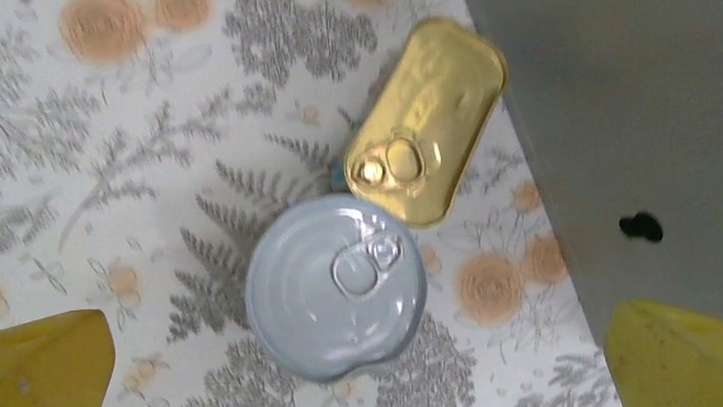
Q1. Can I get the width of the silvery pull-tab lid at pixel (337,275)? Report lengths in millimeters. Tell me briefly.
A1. It measures about 74 mm.

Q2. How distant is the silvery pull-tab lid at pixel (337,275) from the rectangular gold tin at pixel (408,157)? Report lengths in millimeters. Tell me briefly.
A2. About 64 mm, straight-line.

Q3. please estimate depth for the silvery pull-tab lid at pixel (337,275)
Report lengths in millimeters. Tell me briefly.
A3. 200 mm, roughly.

